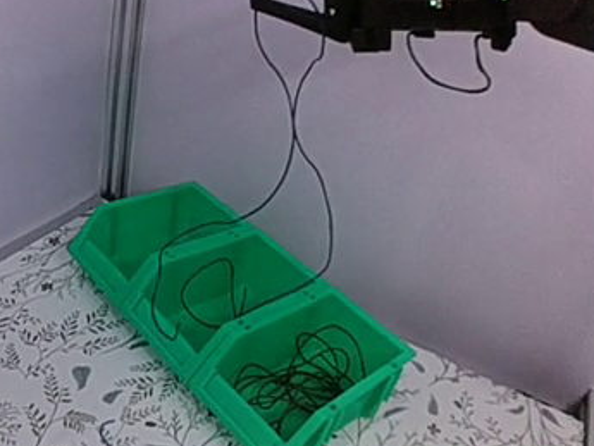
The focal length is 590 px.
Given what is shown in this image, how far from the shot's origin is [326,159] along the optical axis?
0.718 m

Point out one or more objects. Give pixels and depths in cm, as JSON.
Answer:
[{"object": "metal post", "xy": [135, 0], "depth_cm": 71.2}]

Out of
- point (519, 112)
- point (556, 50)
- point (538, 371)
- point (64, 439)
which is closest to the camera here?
point (64, 439)

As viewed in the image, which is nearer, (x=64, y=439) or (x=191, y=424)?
(x=64, y=439)

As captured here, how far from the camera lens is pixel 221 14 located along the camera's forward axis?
2.272ft

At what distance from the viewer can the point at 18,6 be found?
21.99 inches

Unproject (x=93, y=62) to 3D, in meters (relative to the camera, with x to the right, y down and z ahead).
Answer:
(-0.264, -0.213, 0.722)

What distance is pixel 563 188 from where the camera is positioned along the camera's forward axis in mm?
614

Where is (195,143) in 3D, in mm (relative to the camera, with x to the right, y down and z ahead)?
(-137, -108, 784)

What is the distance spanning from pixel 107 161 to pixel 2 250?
0.221 meters

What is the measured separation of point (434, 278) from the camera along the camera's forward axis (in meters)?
0.723

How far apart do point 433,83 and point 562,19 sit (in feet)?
0.854

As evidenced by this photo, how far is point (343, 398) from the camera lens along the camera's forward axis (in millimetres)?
484

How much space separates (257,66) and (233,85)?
0.144ft

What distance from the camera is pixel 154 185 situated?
2.768 ft

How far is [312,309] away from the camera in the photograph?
1.945ft

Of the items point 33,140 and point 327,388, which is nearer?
point 327,388

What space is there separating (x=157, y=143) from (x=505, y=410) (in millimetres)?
576
